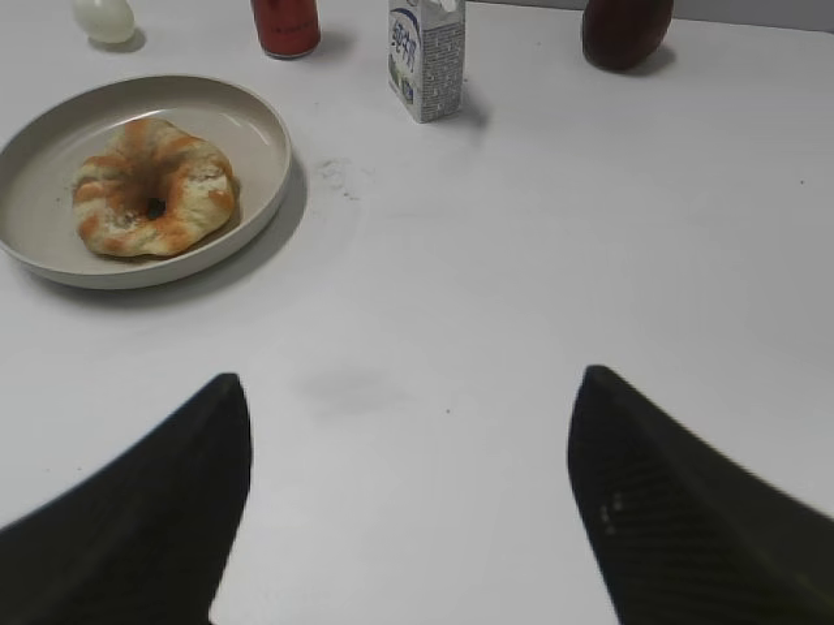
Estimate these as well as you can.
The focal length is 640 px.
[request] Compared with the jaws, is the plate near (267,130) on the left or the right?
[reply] left
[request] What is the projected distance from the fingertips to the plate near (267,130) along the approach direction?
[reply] about 0.394 m
